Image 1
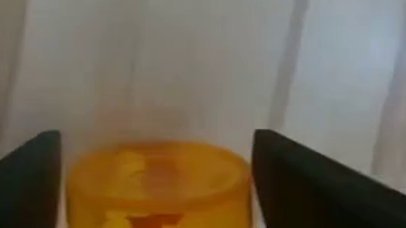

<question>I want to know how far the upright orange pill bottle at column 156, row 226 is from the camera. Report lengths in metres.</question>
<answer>Approximately 0.100 m.</answer>
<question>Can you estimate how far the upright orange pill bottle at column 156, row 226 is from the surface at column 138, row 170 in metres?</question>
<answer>Estimated: 0.016 m.</answer>
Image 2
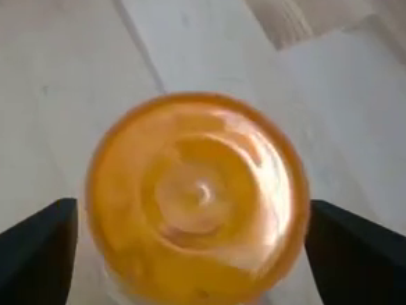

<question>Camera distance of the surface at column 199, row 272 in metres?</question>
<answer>Somewhere near 0.091 m.</answer>
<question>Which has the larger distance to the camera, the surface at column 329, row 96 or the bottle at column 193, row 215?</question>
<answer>Probably the surface at column 329, row 96.</answer>
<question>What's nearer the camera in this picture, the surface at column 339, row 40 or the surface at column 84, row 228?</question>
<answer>The surface at column 84, row 228 is closest.</answer>
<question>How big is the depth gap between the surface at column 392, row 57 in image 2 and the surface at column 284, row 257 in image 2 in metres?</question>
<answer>0.077 m behind.</answer>
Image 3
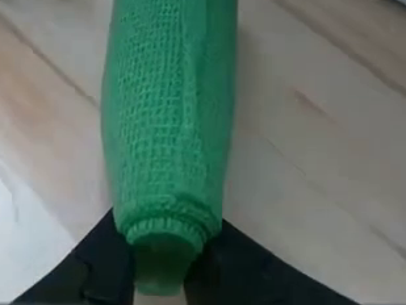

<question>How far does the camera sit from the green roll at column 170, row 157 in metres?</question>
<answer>Approximately 0.090 m.</answer>
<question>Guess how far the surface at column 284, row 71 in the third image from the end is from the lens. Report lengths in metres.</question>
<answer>About 0.136 m from the camera.</answer>
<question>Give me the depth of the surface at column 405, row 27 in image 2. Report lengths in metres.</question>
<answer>Looks like 0.176 m.</answer>
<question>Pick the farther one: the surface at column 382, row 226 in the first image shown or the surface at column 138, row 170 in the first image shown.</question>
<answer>The surface at column 138, row 170 in the first image shown is the more distant one.</answer>
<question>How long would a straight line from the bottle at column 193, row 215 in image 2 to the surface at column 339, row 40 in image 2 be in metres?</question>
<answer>About 0.107 m, straight-line.</answer>
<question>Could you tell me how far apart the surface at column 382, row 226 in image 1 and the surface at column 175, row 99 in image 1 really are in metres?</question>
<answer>Looks like 0.065 m.</answer>
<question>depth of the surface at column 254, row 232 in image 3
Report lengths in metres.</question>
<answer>About 0.130 m.</answer>
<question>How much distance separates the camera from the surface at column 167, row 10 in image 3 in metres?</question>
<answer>Around 0.110 m.</answer>
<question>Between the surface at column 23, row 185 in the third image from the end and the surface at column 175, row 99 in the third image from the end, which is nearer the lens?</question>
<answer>the surface at column 23, row 185 in the third image from the end</answer>
